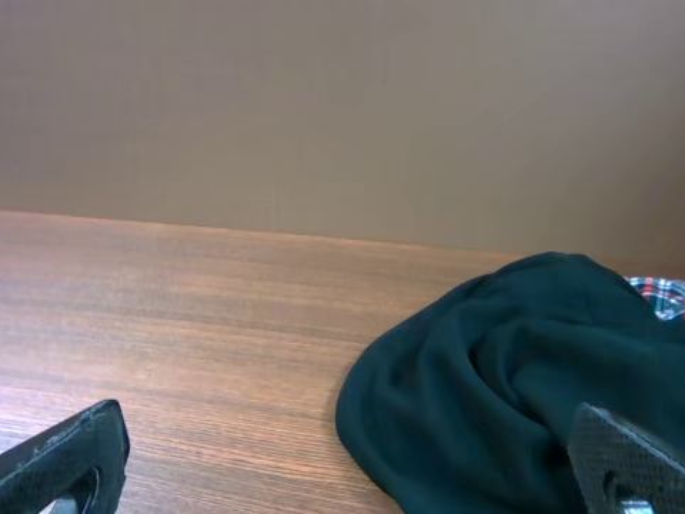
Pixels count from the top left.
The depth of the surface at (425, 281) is 20.9 inches.
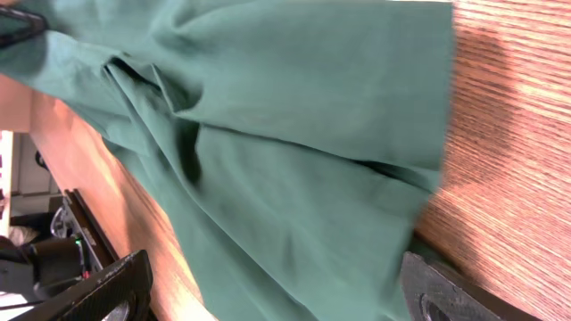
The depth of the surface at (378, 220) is 6.4 inches.
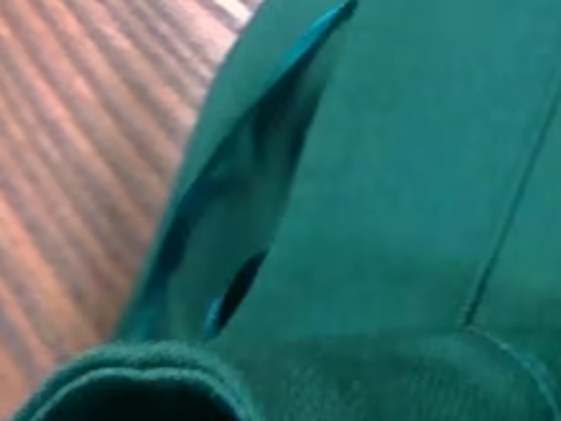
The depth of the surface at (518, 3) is 5.4 inches.
